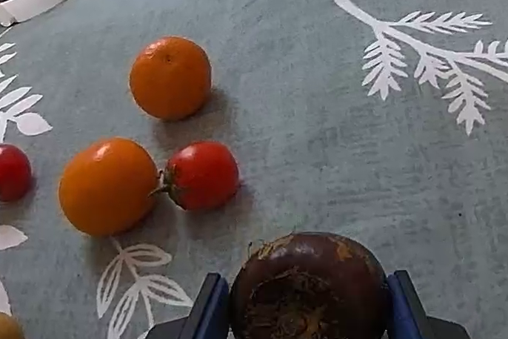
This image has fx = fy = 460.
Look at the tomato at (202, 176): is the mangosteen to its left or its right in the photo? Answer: right
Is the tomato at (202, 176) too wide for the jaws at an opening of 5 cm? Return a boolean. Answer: false
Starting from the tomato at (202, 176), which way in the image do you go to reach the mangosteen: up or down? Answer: down
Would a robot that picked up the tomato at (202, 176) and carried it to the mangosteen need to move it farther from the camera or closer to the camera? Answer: closer
